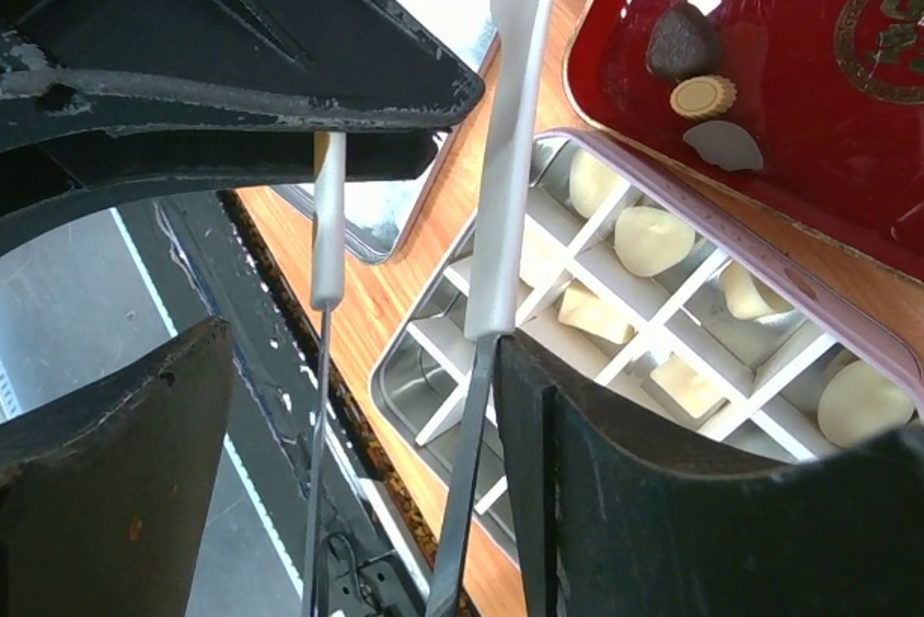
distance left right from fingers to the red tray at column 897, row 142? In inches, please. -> My estimate is 8.0 inches to the right.
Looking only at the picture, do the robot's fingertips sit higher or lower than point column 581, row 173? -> The robot's fingertips are lower in the picture.
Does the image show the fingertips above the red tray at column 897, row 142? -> No.
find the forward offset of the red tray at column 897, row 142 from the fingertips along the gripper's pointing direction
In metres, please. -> Roughly 0.112 metres ahead of the tips.
